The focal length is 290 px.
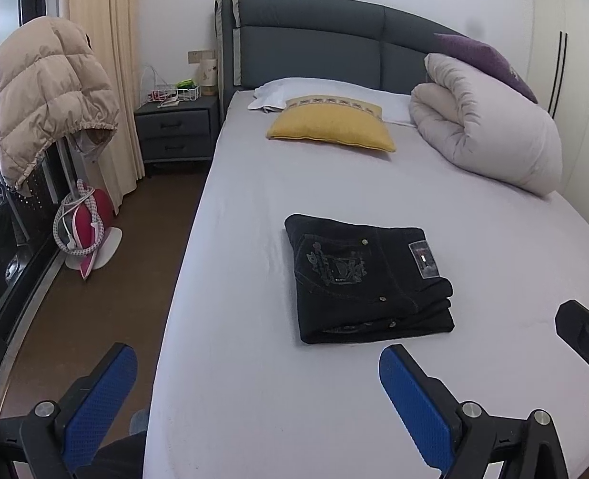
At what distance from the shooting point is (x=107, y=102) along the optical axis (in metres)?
1.017

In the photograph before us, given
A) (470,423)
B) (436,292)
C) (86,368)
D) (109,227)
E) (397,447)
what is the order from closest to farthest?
1. (470,423)
2. (397,447)
3. (436,292)
4. (86,368)
5. (109,227)

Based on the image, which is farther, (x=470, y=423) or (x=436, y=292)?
(x=436, y=292)

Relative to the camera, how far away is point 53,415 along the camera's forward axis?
5.2 cm

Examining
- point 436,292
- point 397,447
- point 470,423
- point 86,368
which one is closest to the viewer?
point 470,423

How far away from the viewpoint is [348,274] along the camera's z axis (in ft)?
1.529

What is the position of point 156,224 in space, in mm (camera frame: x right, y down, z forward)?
(-779, -95, 1540)

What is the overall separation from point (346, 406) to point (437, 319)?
211 mm

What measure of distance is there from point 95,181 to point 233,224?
1248 mm

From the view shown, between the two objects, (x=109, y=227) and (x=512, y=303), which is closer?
(x=512, y=303)

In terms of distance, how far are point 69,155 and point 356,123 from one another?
1.267 meters

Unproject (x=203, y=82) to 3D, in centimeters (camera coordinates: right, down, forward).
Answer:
(-63.0, -116.6, 187.2)

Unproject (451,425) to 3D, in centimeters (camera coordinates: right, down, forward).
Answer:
(4.7, 5.1, 6.3)

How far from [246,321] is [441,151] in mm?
1179

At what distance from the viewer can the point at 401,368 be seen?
9.5cm

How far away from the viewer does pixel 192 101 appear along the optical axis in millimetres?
1798

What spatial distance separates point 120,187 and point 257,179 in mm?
1308

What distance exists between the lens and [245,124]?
117.7cm

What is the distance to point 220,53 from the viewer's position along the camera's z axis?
1.717m

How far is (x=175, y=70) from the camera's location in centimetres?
184.7

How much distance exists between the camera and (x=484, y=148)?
94.4cm

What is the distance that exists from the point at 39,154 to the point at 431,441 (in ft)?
4.200

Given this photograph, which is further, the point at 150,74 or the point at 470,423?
the point at 150,74
